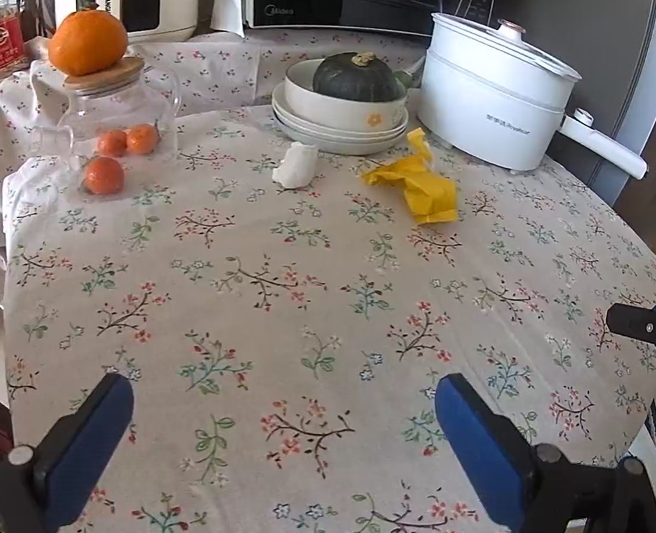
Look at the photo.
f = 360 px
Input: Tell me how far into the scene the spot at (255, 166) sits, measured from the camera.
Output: 38.0 centimeters
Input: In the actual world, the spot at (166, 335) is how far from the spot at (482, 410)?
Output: 20.7 centimeters
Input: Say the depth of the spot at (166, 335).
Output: 22.7 centimeters
